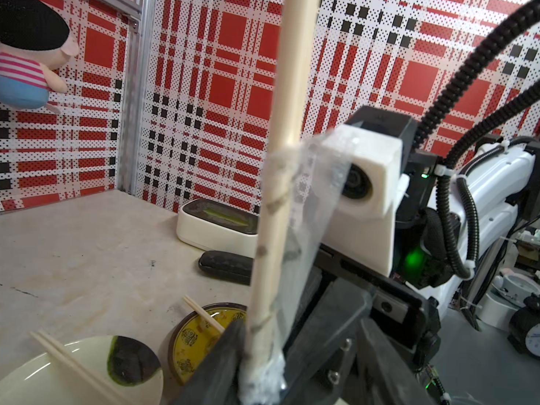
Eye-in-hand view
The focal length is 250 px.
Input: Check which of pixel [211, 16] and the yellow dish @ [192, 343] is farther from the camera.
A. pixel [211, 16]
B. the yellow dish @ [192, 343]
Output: A
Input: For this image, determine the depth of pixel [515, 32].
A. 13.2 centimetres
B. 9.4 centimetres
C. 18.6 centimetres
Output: B
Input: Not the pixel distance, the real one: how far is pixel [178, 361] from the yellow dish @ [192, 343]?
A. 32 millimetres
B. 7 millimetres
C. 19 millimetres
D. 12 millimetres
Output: A
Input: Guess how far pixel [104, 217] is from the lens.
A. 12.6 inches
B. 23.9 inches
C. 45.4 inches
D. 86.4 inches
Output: B
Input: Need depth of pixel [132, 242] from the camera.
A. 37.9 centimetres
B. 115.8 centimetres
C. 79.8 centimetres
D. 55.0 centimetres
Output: D
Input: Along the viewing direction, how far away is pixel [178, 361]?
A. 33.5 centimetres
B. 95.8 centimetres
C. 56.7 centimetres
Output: A
